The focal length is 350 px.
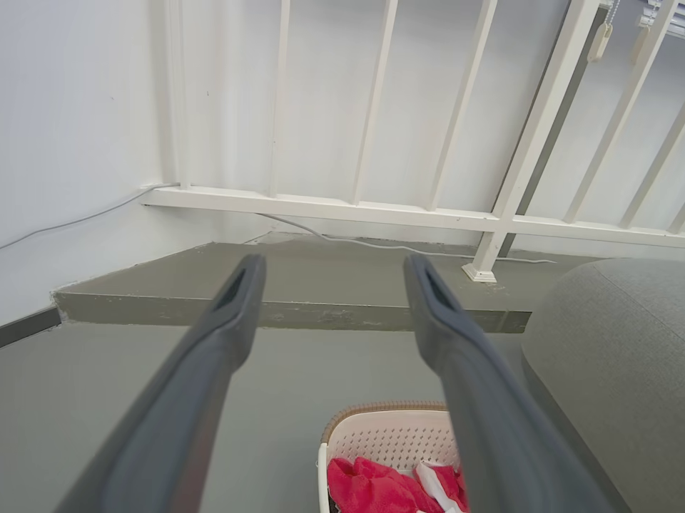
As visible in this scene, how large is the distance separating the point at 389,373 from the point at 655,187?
0.916 m

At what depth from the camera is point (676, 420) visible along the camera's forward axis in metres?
0.435

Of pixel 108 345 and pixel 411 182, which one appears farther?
pixel 411 182

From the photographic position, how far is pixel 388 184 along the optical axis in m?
1.091

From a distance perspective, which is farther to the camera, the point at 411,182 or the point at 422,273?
the point at 411,182

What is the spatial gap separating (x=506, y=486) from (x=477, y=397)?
0.60 inches

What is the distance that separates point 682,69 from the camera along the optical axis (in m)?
0.866

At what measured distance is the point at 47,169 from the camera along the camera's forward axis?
567 millimetres

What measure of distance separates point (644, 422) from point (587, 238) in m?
0.638

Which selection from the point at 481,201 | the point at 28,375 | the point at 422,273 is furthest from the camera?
the point at 481,201

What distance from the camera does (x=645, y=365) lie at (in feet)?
1.590

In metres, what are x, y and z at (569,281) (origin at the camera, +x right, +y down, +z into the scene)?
(0.407, 0.045, 0.643)

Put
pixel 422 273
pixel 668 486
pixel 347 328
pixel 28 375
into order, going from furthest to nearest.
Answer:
pixel 347 328 → pixel 28 375 → pixel 668 486 → pixel 422 273

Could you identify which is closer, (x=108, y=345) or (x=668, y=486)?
(x=668, y=486)

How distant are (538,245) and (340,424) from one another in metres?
1.032

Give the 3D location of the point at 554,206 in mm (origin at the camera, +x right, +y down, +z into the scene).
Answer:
(680, -163, 1145)

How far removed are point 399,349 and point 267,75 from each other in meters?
0.740

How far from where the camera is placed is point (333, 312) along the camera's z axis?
80.6 centimetres

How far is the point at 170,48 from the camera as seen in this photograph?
2.012 ft

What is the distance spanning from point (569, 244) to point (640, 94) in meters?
0.501

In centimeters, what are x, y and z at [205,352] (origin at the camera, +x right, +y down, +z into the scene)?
(-3.0, 2.1, 7.5)

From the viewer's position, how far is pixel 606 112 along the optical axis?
0.990m

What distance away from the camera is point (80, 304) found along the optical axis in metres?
0.697
